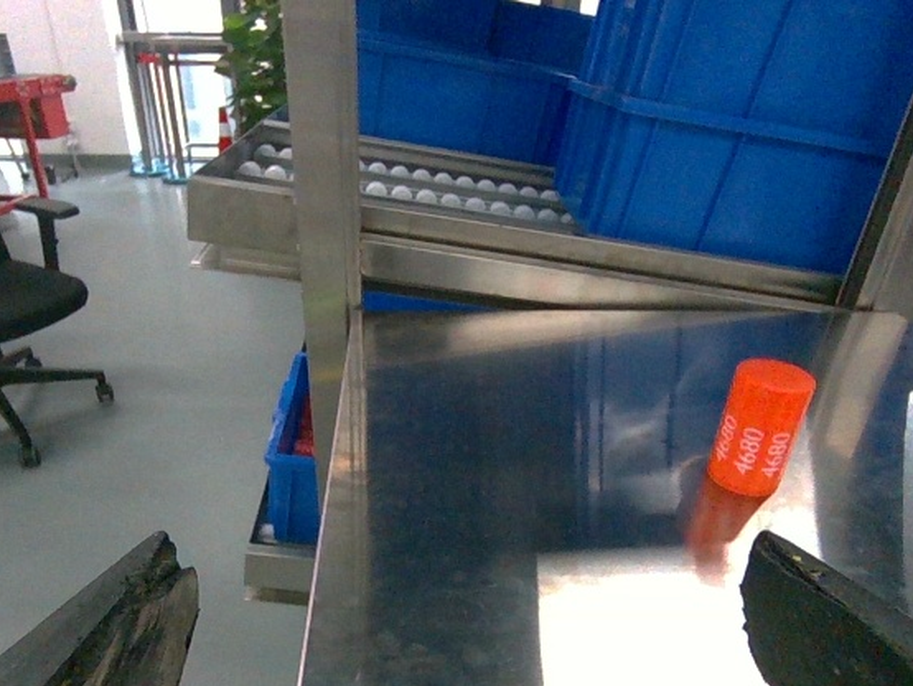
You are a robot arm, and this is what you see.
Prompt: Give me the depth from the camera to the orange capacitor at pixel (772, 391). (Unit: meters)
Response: 0.412 m, roughly.

